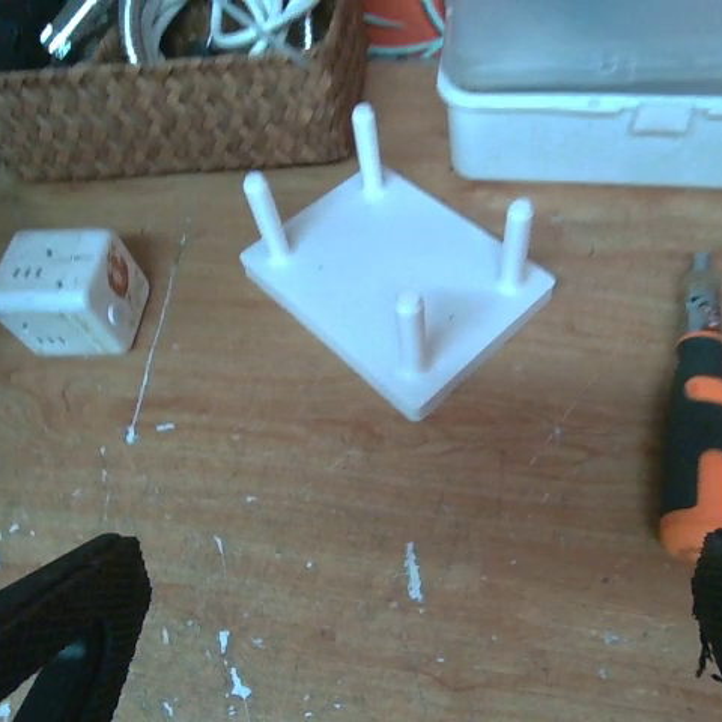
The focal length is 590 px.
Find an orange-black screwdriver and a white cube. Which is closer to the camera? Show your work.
Orange-black screwdriver: pixel (698, 436), depth ≈ 26.8 cm
White cube: pixel (66, 291), depth ≈ 30.3 cm
Compare the depths: 26.8 < 30.3
Answer: orange-black screwdriver
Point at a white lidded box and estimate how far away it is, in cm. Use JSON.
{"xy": [661, 91], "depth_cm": 33.7}
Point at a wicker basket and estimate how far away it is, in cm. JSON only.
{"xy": [164, 91], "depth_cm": 36.7}
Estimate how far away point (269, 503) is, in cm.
29.7
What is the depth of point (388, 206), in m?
0.384
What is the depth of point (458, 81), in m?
0.350
